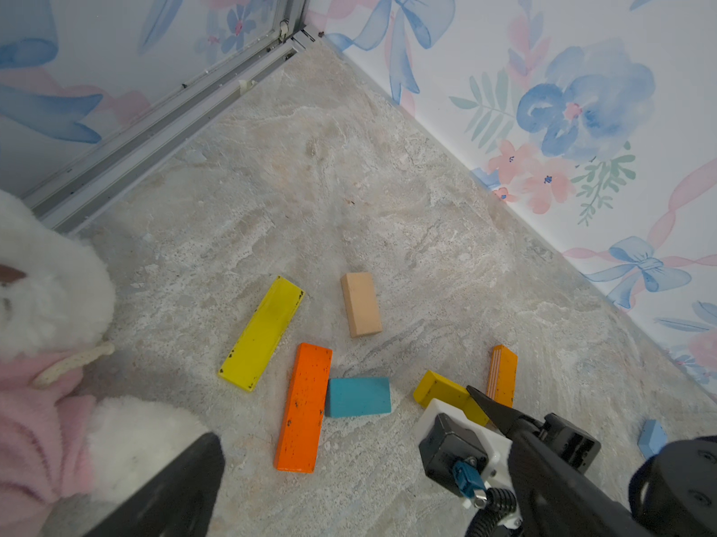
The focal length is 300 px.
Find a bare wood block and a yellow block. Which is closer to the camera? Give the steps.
Bare wood block: at (357, 282), depth: about 30.1 cm
Yellow block: at (250, 355), depth: about 23.5 cm
Depths: 23.5 < 30.1
Closer to the camera: yellow block
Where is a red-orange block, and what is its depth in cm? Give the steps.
Position in the image: (309, 381)
Opposite edges: (286, 405), (323, 412)
Size in the image = sqrt((323 - 286)^2 + (412 - 405)^2) = 38 px
Physical size: about 3.1 cm
Distance from the camera = focal length * physical size / size in the image = 300 * 3.1 / 38 = 24.5 cm
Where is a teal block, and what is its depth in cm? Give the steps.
Position in the image: (354, 396)
Opposite edges: (326, 398), (390, 396)
Size in the image = sqrt((390 - 326)^2 + (398 - 396)^2) = 64 px
Physical size: about 5.9 cm
Distance from the camera = focal length * physical size / size in the image = 300 * 5.9 / 64 = 27.7 cm
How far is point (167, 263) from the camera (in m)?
0.242
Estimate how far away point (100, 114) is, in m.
0.272
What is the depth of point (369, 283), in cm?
30.7
